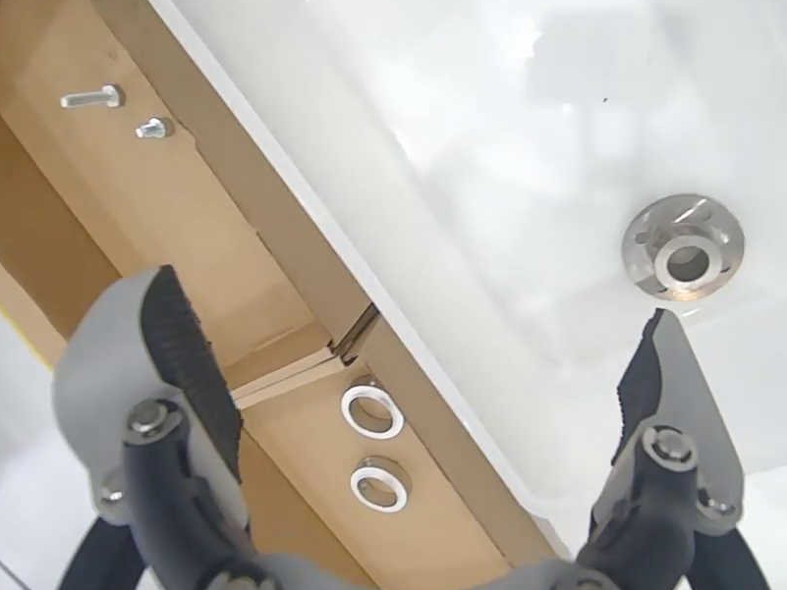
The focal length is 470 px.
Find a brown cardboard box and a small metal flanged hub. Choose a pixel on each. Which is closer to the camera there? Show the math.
Brown cardboard box: at (17, 3), depth ≈ 30.2 cm
Small metal flanged hub: at (685, 243), depth ≈ 21.8 cm
Comparison: 21.8 < 30.2
Closer to the camera: small metal flanged hub
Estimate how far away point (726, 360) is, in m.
0.257
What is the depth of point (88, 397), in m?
0.083
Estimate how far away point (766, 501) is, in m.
0.286
